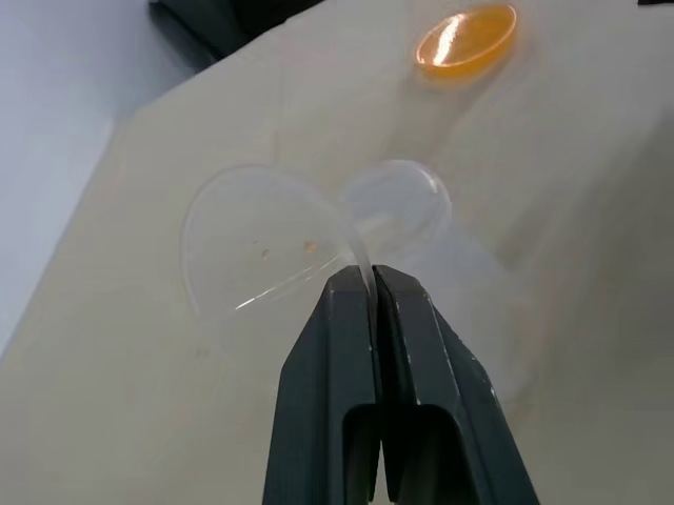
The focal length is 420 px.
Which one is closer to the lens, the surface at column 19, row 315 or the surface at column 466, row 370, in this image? The surface at column 466, row 370 is closer to the camera.
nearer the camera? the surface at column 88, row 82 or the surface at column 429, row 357 Closer: the surface at column 429, row 357
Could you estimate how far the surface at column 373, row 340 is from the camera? I'd estimate 7.0 cm.
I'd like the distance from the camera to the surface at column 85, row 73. Roughly 82.3 cm from the viewpoint.
